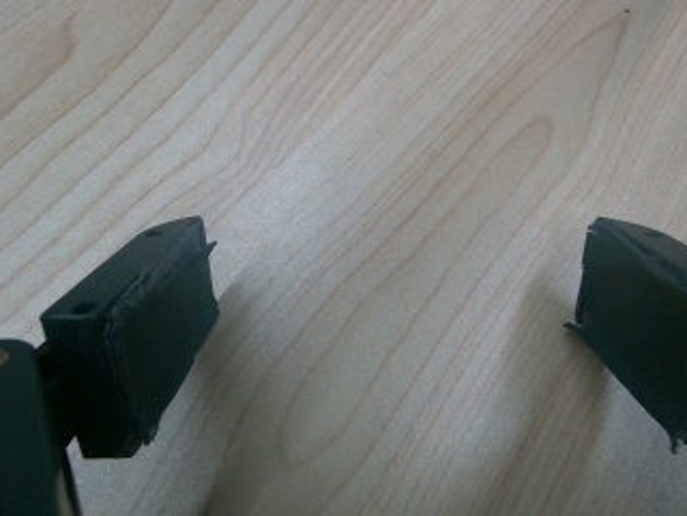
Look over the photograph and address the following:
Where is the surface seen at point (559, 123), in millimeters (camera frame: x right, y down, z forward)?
(57, -36, 121)

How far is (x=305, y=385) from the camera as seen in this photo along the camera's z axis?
0.316ft

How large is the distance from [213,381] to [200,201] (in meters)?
0.044

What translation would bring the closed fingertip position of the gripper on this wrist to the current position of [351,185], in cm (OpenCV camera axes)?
(-1.3, -2.0, 0.4)

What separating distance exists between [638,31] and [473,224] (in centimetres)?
8.6

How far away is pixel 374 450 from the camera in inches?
3.58

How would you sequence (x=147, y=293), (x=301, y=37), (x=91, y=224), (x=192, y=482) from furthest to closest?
(x=301, y=37) → (x=91, y=224) → (x=192, y=482) → (x=147, y=293)

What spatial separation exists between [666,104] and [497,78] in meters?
0.046

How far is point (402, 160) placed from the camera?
0.386ft

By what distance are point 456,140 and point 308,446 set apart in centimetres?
8.1

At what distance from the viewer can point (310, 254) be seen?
0.108m

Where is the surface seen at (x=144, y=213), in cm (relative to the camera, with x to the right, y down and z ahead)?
(-4.8, -1.1, 11.4)

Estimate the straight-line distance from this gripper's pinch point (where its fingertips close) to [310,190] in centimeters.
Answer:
3.0

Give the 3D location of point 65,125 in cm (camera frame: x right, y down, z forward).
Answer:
(-7.3, -3.5, 12.6)

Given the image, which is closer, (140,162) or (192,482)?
(192,482)

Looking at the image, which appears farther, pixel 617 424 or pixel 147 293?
pixel 617 424

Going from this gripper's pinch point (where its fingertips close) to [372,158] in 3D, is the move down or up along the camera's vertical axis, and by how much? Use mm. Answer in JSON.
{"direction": "up", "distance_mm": 27}

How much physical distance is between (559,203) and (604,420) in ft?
0.165

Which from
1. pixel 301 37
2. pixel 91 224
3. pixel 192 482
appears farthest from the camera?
pixel 301 37

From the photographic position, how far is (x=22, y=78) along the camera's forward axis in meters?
0.133

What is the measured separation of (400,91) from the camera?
0.127 m

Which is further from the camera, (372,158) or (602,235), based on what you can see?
(372,158)

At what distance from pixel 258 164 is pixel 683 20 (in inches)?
5.26

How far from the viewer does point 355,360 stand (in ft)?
0.321

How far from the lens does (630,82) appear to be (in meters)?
0.126

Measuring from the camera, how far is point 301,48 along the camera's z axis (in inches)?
5.28

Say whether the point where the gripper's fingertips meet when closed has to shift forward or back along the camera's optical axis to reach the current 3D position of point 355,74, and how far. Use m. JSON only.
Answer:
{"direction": "forward", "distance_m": 0.018}
